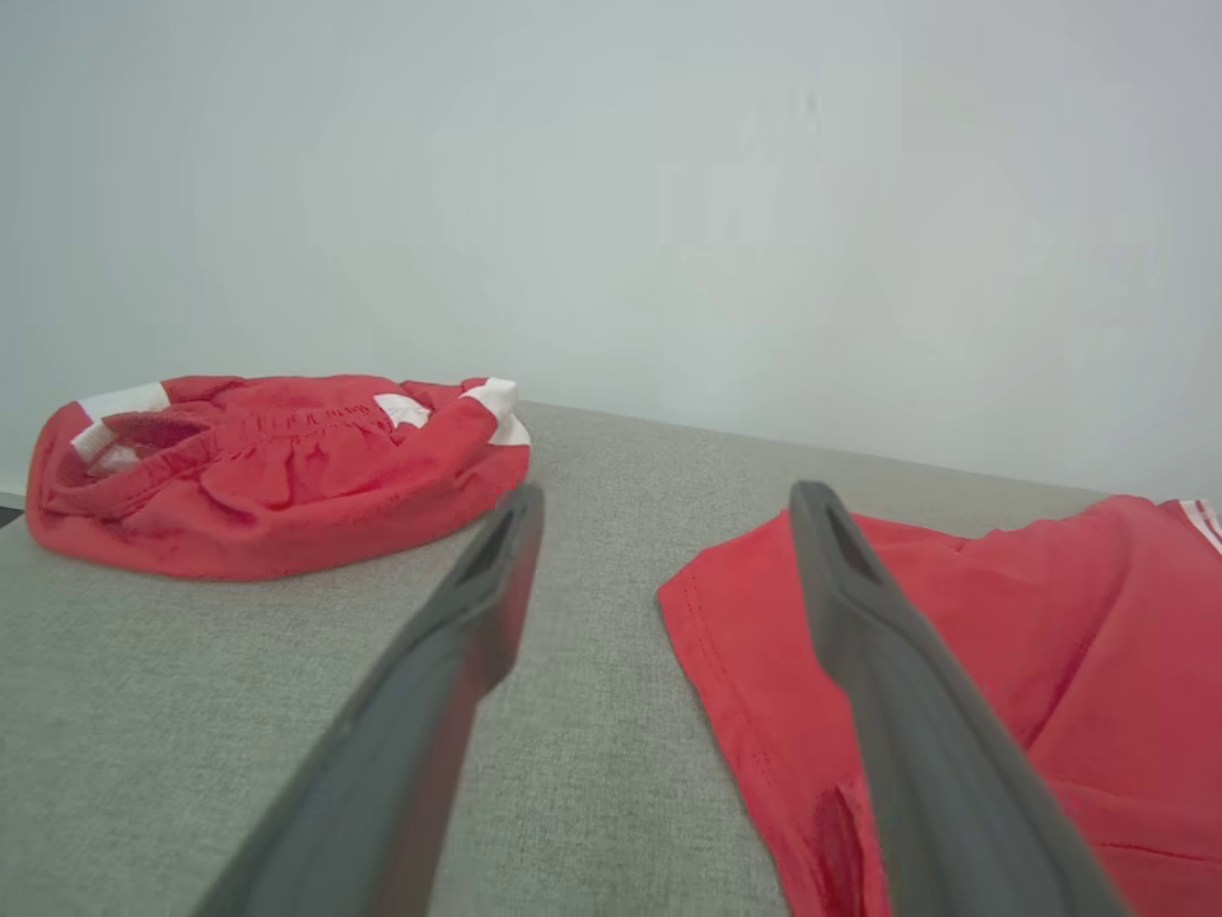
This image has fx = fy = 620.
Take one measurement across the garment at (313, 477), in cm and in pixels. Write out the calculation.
Physical size ≈ 24.3 cm
Edges: (29, 477), (523, 477)
Size in the image = 523 − 29 = 494 px
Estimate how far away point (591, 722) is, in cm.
22.6
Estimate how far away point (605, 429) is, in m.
0.44
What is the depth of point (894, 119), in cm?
51.8
